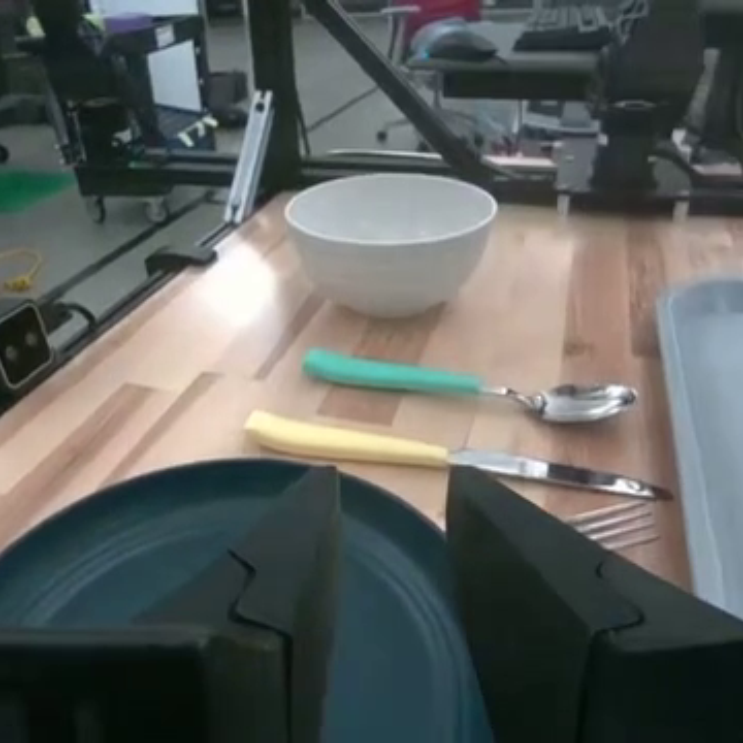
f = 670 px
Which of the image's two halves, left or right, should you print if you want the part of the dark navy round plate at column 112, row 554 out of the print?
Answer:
right
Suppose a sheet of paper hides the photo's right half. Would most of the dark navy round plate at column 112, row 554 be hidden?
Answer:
no
